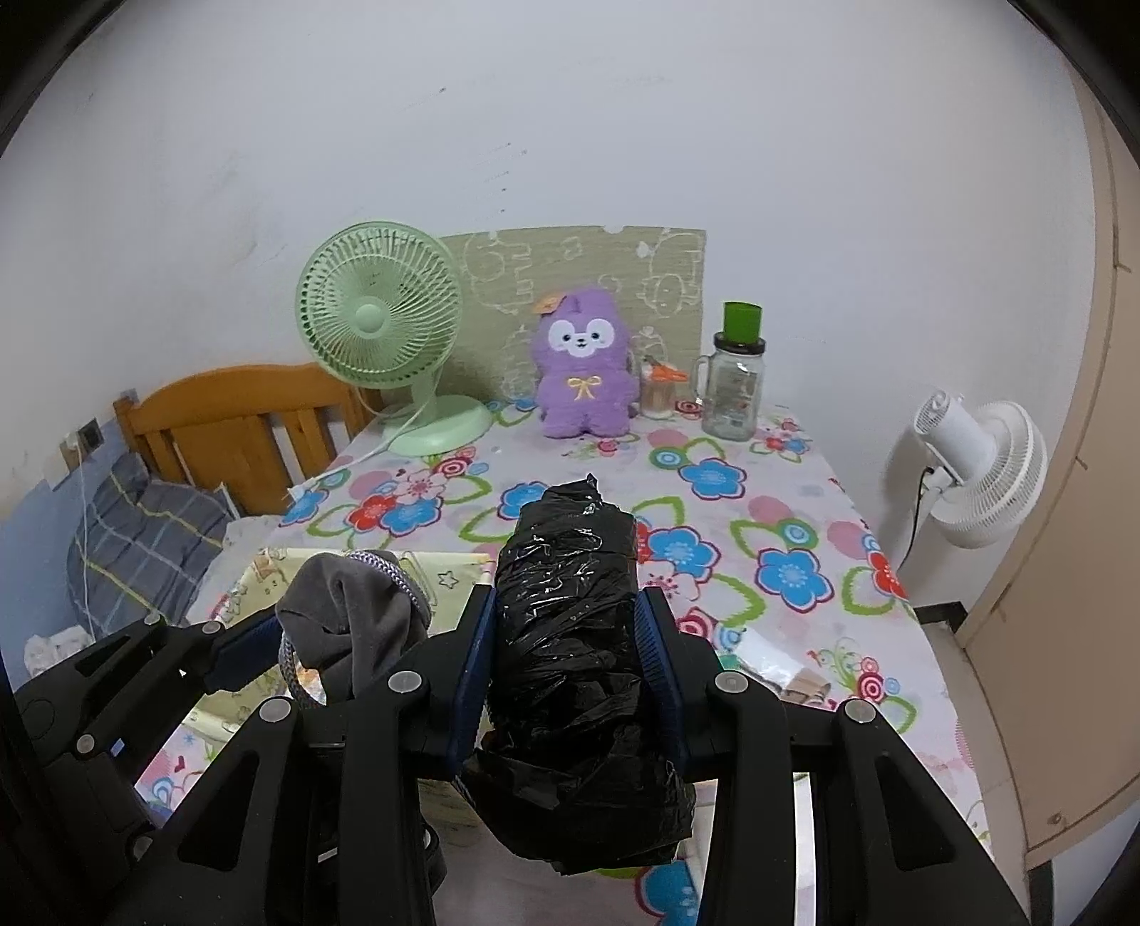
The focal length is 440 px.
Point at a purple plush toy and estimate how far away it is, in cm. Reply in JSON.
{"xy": [579, 345], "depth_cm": 57.7}
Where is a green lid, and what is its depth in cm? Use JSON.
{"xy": [742, 316], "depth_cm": 50.0}
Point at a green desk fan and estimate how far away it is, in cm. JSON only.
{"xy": [377, 290], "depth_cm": 42.8}
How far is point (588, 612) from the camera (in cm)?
10.8
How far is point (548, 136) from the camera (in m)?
0.487
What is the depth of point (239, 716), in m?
0.210
